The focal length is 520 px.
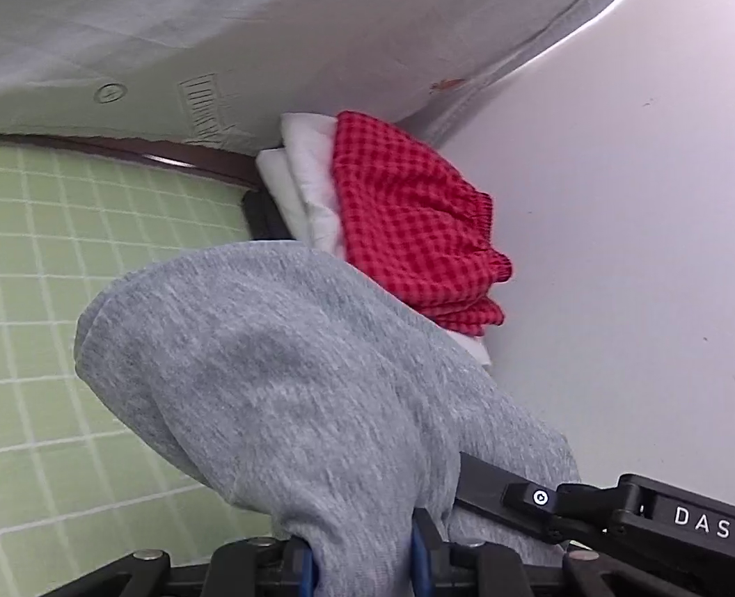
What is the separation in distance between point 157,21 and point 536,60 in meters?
0.512

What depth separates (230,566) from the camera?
0.084 metres

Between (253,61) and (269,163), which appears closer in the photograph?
(253,61)

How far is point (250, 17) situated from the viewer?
1.408 feet

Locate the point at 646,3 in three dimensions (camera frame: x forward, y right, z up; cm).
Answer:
(57.4, 38.2, 44.1)

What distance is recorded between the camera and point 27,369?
0.276 m

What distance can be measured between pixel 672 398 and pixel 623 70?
0.436m

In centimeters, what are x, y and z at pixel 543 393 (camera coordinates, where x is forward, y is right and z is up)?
(64.7, 23.0, -11.9)

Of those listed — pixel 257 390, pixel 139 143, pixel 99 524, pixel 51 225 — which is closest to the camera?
pixel 257 390

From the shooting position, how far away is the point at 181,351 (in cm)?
13.0

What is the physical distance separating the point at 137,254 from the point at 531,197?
0.493 metres

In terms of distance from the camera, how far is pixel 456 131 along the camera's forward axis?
29.09 inches

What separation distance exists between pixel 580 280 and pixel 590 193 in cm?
11.5

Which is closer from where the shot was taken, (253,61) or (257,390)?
(257,390)

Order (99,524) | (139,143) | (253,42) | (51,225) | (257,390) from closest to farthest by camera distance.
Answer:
1. (257,390)
2. (99,524)
3. (51,225)
4. (253,42)
5. (139,143)

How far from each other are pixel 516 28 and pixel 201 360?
651mm

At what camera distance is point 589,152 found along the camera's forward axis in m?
0.628

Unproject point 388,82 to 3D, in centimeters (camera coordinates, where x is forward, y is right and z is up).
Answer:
(62.1, 2.5, 27.6)

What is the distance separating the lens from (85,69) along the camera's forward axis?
1.271 ft

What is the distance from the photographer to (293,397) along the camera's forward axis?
0.416ft

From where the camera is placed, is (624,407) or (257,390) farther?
(624,407)

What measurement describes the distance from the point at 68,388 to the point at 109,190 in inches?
9.78

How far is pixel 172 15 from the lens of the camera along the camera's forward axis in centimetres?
39.7
